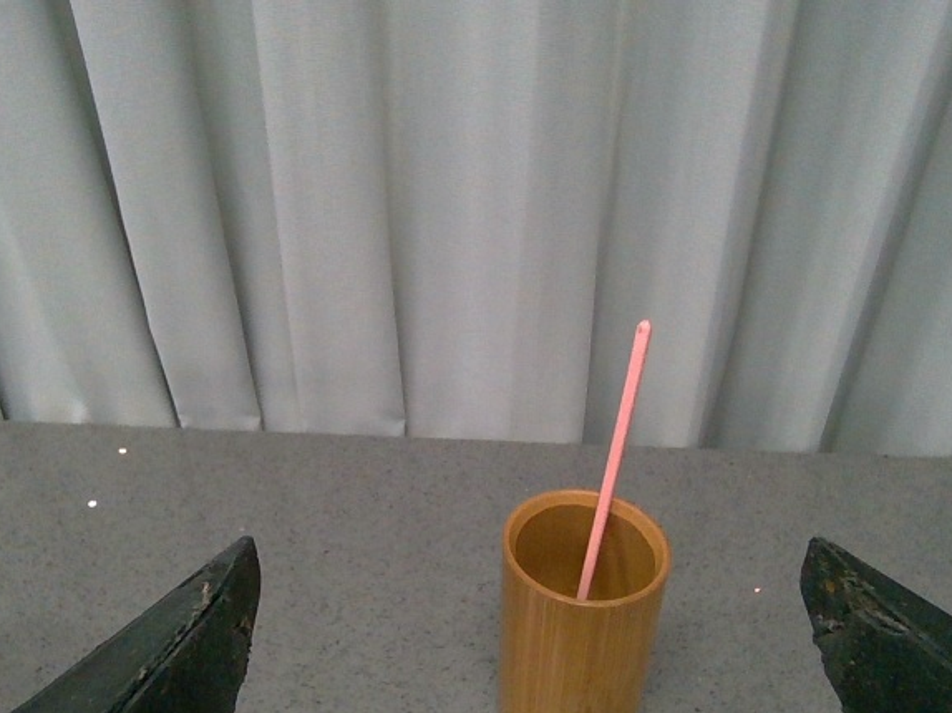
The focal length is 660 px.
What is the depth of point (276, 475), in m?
0.583
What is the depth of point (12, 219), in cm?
55.2
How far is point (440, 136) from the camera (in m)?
0.518
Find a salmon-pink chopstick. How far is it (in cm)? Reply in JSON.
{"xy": [641, 339], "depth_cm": 33.9}
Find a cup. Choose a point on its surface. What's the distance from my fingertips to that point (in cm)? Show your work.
Where the fingertips would meet: at (514, 554), depth ≈ 10.0 cm
Cup: at (574, 655), depth ≈ 31.2 cm
Ahead = object depth - fingertip depth = 31.2 - 10.0 = 21.2 cm
Right of the fingertips ≈ 4.5 cm
Down from the fingertips ≈ 9.6 cm
Straight-line distance = √(ahead² + right² + down²) = √(21.2² + 4.5² + 9.6²) = 23.7 cm
